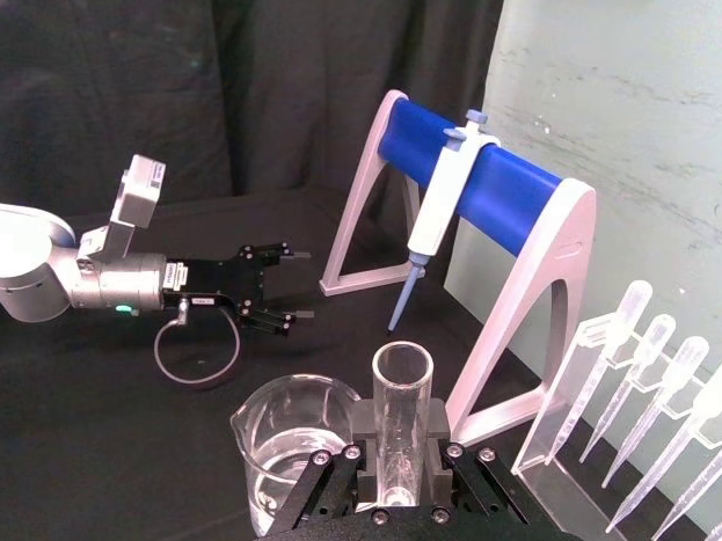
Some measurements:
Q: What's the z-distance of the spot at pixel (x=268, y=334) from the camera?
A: 57.1 cm
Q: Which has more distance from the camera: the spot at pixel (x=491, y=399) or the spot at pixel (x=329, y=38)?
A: the spot at pixel (x=329, y=38)
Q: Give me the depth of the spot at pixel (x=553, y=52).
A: 76.8 cm
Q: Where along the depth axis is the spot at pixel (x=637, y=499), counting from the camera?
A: 33.7 cm
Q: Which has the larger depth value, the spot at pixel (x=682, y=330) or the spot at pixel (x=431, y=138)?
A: the spot at pixel (x=682, y=330)
